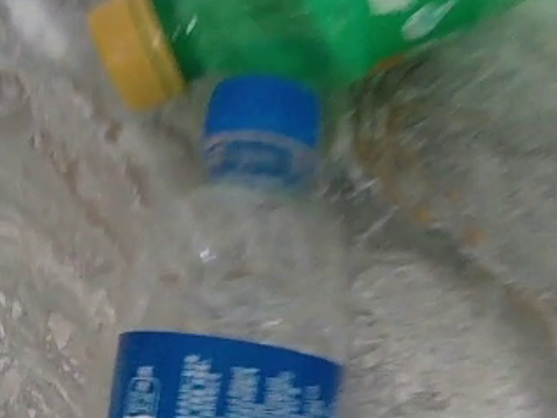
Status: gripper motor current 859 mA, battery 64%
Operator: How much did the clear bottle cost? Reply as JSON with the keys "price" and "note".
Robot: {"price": null, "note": "The price can't be told from the photo."}
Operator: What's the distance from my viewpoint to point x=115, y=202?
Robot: 21.1 cm
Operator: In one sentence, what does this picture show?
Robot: It is a blurry close view of a clear bottle with a blue cap and label next to a green bottle with a yellow cap, on a mottled grey-brown surface.
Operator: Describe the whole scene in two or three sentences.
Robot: Two plastic bottles lie close together, one clear with a blue cap and a blue label, the other green with a yellow cap. Around them is a mottled grey-brown surface that looks rough or crinkled. The image is blurry, so the writing on the label is hard to read.
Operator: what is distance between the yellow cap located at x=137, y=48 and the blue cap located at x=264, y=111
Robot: 3.6 cm
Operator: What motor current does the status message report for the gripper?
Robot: The gripper motor current is reported as 859 mA.
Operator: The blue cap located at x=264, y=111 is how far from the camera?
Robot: 17.5 cm
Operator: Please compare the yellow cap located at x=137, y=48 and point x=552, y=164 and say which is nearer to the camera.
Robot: The yellow cap located at x=137, y=48
